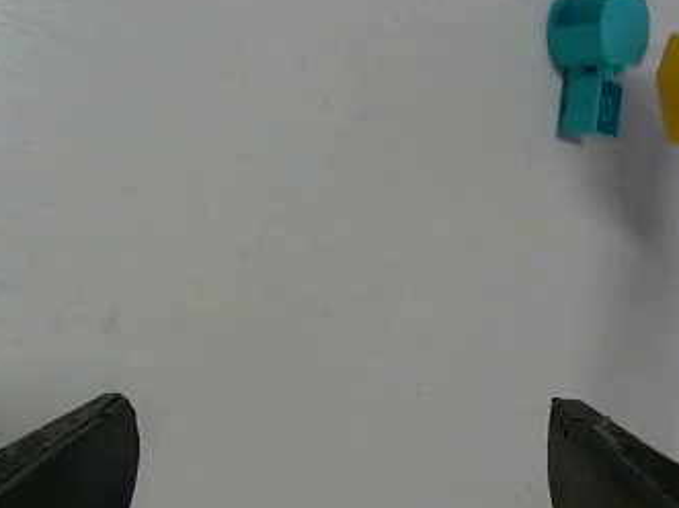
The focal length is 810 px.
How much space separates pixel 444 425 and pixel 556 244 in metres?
0.137

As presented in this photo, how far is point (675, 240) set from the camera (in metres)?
0.628

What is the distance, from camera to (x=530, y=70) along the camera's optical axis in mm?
428

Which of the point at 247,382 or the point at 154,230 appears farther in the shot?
the point at 247,382

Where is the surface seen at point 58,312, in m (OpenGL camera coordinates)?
(-0.084, -0.018, -0.243)

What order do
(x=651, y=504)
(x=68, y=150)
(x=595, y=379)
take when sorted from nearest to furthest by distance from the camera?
(x=651, y=504)
(x=68, y=150)
(x=595, y=379)

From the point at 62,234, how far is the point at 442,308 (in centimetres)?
20.5

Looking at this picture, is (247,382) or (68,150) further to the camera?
(247,382)

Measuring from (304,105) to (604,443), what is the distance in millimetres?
220

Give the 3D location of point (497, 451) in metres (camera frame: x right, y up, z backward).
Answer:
(0.092, -0.115, -0.457)

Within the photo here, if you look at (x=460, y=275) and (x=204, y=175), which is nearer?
(x=204, y=175)

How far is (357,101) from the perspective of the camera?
0.332 meters

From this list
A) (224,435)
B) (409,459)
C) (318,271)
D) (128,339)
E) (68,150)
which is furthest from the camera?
(409,459)

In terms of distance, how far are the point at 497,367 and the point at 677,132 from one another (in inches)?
7.16

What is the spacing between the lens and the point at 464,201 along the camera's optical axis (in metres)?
0.398

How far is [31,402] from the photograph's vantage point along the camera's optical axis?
240 millimetres

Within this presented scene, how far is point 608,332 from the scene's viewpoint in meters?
0.551

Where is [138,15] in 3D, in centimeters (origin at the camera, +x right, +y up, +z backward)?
(-6.1, 7.2, -25.3)

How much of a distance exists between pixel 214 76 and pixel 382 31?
0.296 feet

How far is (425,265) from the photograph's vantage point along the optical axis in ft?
1.248

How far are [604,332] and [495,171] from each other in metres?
0.193

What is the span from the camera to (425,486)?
1.327 feet

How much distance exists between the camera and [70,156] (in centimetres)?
24.2
